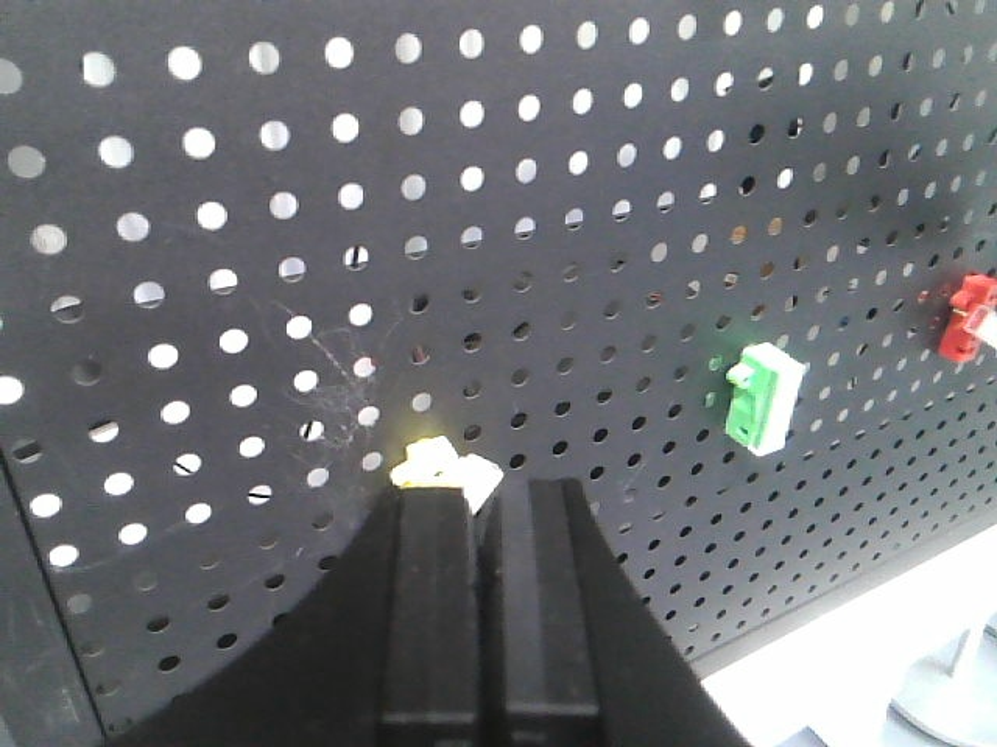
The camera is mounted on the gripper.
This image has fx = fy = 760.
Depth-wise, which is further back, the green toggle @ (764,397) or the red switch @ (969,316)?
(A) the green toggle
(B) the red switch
(B)

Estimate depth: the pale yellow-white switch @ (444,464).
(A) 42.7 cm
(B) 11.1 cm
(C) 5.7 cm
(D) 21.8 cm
(D)

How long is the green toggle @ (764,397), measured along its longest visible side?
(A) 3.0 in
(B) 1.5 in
(B)

